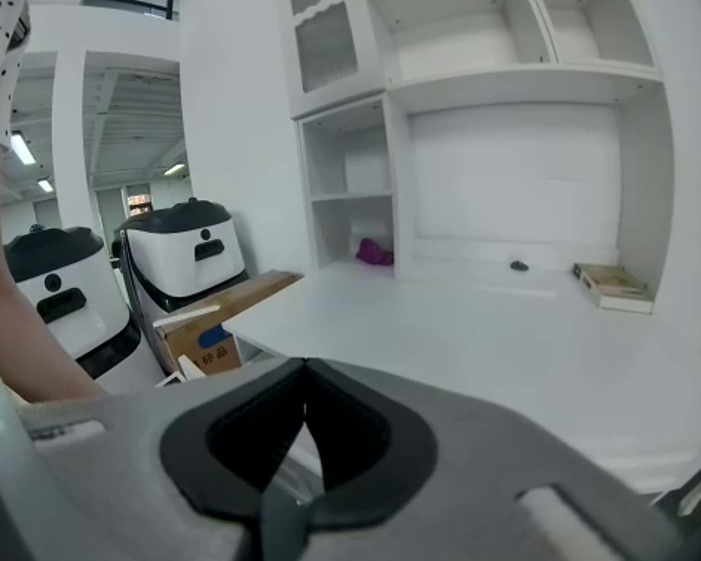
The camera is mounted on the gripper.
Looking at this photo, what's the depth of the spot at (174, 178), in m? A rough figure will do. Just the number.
4.45
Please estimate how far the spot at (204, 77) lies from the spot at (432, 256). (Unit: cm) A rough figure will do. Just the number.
171
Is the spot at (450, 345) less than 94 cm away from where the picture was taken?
Yes
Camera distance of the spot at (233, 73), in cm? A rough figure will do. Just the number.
80
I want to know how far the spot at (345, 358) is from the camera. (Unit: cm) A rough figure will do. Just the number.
37
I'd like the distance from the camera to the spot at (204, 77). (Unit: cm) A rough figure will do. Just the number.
90
